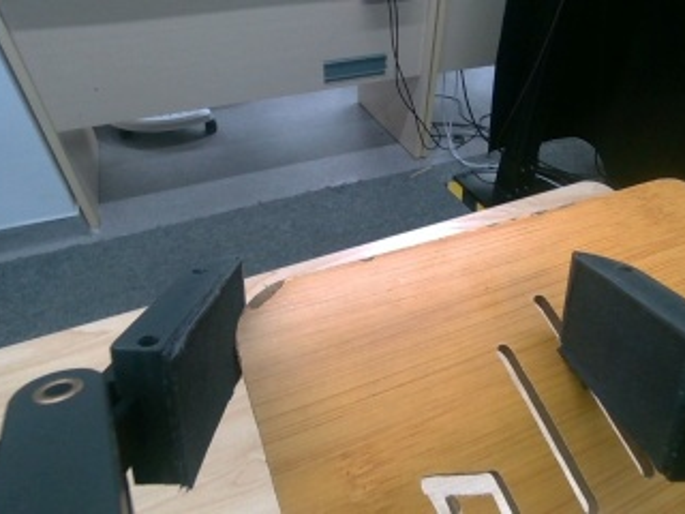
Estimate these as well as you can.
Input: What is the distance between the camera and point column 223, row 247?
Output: Looks like 55.2 inches.
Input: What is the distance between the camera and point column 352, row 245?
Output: Looks like 55.4 inches.
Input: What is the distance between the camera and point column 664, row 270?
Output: Looks like 4.0 inches.
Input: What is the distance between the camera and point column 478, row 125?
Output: Looks like 75.8 inches.
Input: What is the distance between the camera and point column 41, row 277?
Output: Looks like 52.0 inches.
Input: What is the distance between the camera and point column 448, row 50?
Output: Looks like 60.8 inches.
